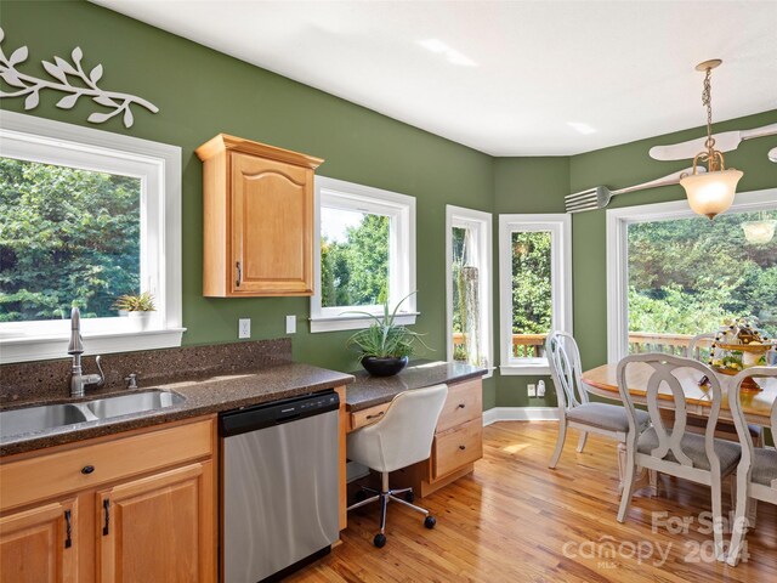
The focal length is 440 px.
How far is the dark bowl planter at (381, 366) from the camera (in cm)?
293.9
